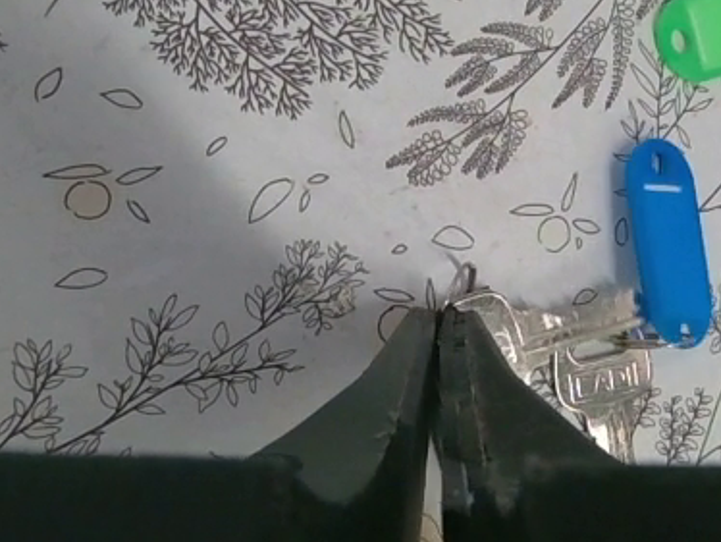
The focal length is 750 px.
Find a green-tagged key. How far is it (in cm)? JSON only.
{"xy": [714, 29], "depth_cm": 18.6}
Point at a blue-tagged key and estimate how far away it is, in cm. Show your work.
Pixel: (675, 292)
Opposite edges: (656, 139), (681, 345)
Span in the image = √((681 − 656)² + (345 − 139)²) = 208 px
Real span ≈ 4.8 cm
Distance from the camera = focal length × real span ÷ span in the image = 750 × 4.8 ÷ 208 = 17.3 cm
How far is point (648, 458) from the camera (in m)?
0.173
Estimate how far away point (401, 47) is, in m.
0.157
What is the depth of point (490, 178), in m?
0.163
